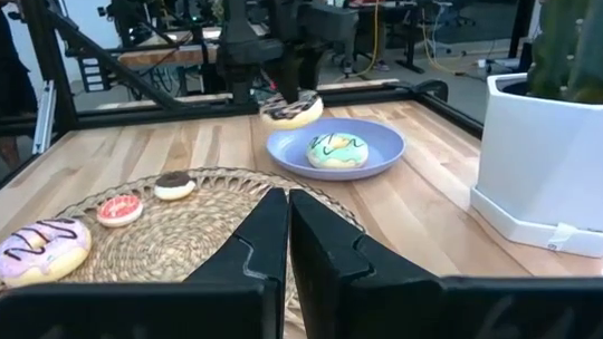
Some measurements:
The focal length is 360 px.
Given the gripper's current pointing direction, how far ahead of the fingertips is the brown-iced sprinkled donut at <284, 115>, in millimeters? Roughly 344 millimeters ahead of the tips.
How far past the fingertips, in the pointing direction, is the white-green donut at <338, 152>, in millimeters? Looks like 351 millimeters.
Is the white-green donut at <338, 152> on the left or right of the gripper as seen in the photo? For the white-green donut at <338, 152>, it's right.
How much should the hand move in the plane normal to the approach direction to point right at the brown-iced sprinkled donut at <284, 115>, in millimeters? It's 21 millimeters to the right and 68 millimeters down in the gripper's frame.
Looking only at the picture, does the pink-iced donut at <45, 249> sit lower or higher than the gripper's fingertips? In the picture, the pink-iced donut at <45, 249> appears lower than the gripper's fingertips.
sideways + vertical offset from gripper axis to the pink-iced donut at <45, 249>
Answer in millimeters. To center the pink-iced donut at <45, 249> on the tool axis, the gripper moves 205 millimeters to the left and 148 millimeters down.
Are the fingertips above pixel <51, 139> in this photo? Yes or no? No.
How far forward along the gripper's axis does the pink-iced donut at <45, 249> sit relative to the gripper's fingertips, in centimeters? The pink-iced donut at <45, 249> is 17.8 centimeters ahead.
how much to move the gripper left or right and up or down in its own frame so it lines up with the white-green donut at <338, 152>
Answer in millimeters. The sideways and vertical offset from the gripper's axis to the white-green donut at <338, 152> is 95 millimeters to the right and 120 millimeters down.
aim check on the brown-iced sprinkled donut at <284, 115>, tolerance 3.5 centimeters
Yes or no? No.
